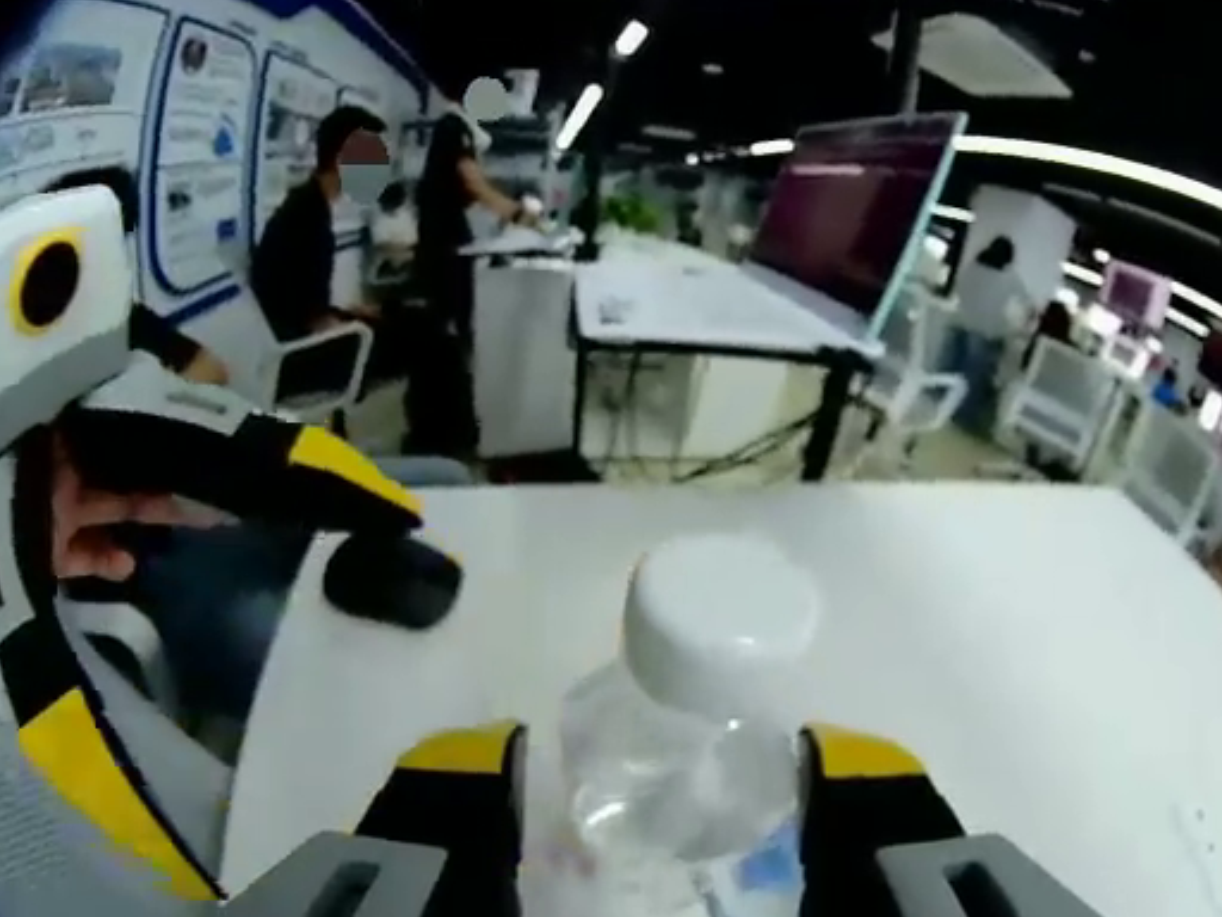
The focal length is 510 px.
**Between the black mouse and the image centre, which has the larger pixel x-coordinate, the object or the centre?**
the centre

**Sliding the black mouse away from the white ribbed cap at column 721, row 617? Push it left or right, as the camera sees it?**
left

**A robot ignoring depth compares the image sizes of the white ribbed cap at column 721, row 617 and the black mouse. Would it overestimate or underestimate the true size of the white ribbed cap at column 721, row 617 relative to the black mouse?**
overestimate

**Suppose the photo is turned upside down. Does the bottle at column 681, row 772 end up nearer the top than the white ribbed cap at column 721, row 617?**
yes

